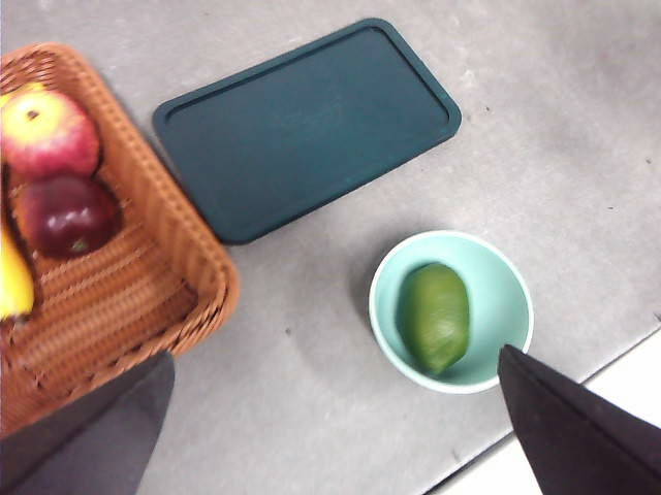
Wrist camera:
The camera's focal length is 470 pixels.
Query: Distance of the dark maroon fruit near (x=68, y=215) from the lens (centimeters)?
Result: It's about 33.6 cm away.
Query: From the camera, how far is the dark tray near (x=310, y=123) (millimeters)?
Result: 448 mm or so.
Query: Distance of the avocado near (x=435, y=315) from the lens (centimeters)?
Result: Looks like 34.5 cm.
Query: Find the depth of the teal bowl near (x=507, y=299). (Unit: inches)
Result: Roughly 14.2 in.
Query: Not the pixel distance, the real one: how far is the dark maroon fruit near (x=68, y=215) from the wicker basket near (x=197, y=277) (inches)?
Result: They're about 3.9 in apart.
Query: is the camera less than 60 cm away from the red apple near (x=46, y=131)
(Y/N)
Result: Y
